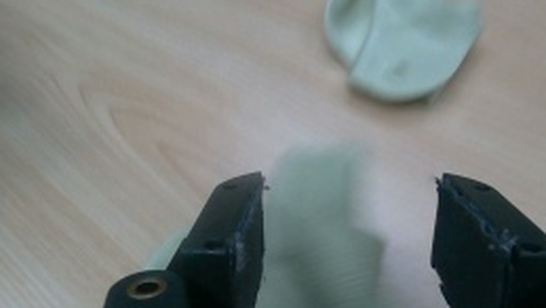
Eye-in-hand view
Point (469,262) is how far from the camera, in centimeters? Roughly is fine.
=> 8 centimeters.
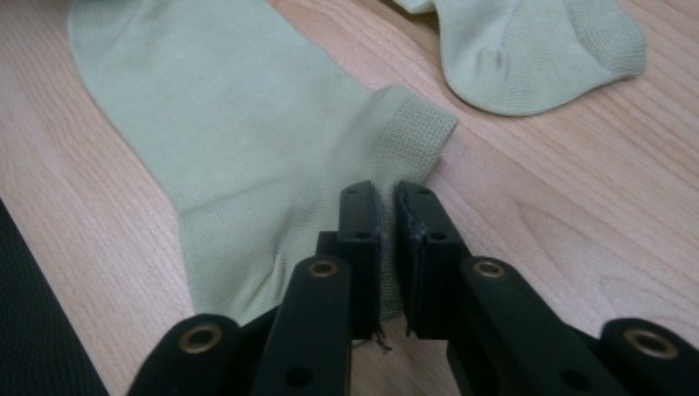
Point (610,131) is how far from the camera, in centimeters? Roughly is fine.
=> 12 centimeters.
